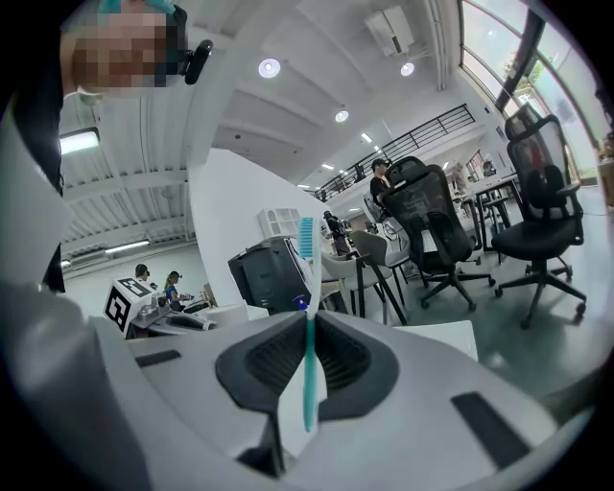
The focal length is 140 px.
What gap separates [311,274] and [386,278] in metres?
0.966

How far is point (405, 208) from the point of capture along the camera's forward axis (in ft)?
3.051

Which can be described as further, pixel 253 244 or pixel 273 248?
pixel 253 244

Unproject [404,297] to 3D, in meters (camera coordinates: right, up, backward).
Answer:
(0.947, -0.562, -1.274)

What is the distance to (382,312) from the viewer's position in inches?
47.61

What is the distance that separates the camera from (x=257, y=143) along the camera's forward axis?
16.244ft

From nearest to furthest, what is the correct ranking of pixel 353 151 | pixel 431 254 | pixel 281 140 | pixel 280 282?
pixel 431 254, pixel 280 282, pixel 281 140, pixel 353 151

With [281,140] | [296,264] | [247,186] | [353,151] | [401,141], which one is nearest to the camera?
[296,264]

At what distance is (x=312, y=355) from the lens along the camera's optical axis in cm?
9.8

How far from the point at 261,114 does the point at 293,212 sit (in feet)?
12.355

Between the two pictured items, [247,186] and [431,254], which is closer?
[431,254]

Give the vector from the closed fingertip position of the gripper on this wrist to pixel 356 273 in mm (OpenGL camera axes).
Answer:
(315, -160, -843)

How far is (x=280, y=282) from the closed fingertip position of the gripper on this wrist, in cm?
138.8

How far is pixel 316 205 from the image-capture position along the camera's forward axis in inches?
181.70

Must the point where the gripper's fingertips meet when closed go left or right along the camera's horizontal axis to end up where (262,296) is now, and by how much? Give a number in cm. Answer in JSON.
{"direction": "left", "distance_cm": 51.8}

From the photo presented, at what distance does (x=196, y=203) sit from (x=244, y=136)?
4636mm

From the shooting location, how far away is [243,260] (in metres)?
1.586

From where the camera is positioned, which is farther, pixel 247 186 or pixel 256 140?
pixel 256 140

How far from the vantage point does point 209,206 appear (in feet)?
5.254

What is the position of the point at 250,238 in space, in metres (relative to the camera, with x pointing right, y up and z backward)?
(-1.149, 0.081, -2.653)

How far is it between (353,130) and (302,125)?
84.32 inches

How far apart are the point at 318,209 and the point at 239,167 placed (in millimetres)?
2650

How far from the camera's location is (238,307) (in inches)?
9.64

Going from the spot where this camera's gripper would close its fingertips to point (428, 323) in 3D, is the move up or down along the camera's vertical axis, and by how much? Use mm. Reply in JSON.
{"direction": "down", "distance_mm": 518}

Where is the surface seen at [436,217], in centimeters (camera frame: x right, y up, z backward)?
(82.5, 16.6, -76.8)

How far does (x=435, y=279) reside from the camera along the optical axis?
3.593ft

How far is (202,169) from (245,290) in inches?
67.56
